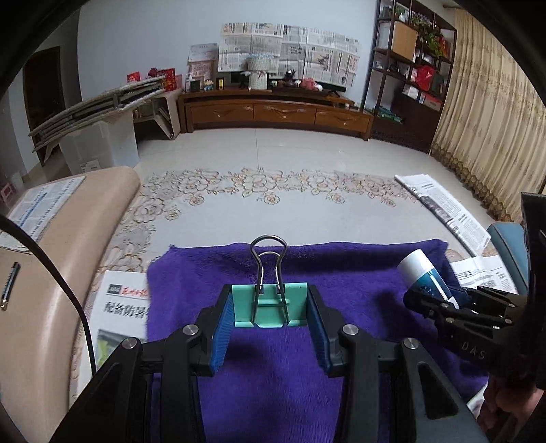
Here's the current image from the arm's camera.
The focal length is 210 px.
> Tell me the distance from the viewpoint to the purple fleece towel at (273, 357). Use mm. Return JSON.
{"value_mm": 160}
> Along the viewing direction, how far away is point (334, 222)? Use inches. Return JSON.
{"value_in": 11.6}
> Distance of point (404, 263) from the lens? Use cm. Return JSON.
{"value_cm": 17.0}
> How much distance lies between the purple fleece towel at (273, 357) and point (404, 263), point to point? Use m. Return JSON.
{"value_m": 0.148}
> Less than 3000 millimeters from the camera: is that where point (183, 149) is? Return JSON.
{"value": true}
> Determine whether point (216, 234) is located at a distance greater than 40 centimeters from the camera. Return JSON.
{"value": false}
